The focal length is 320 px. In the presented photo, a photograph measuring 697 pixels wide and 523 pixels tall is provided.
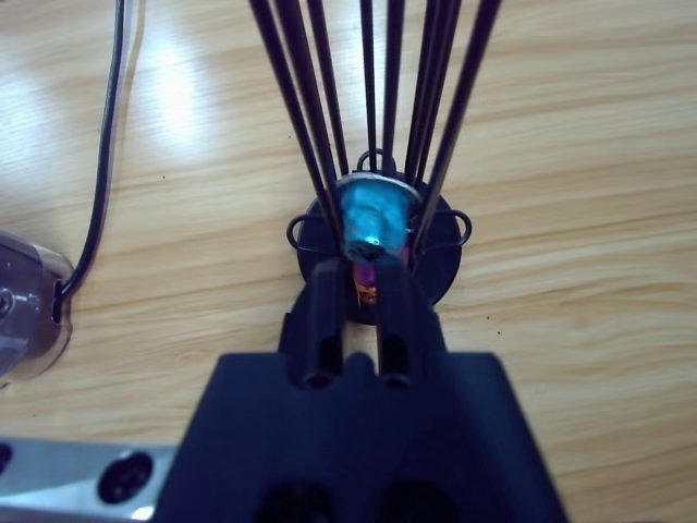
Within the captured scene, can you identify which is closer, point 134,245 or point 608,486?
point 608,486

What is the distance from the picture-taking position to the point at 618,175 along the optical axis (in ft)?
0.748

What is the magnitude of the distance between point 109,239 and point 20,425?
13.5 centimetres

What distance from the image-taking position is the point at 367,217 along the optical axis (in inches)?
4.56

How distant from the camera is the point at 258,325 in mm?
213

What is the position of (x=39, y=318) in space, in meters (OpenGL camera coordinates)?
(-0.198, -0.026, -0.197)

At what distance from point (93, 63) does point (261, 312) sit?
0.284 meters

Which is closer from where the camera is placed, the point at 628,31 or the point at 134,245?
the point at 134,245

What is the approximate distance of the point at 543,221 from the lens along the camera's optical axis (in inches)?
8.75

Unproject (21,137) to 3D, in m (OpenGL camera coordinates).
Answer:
(-0.288, 0.119, -0.264)

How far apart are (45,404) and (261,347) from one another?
0.148 metres

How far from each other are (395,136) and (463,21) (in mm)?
128

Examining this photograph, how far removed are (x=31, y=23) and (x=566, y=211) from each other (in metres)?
0.534

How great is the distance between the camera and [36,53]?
291 millimetres

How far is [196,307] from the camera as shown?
8.59 inches

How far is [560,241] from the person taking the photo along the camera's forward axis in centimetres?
21.8

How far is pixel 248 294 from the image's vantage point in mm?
219

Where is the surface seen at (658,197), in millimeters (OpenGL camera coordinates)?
(211, 55, -222)

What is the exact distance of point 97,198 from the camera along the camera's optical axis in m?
0.240

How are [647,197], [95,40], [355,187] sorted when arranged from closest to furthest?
[355,187] → [647,197] → [95,40]

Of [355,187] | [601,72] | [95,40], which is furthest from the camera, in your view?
[95,40]

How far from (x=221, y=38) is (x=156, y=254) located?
20.0 centimetres
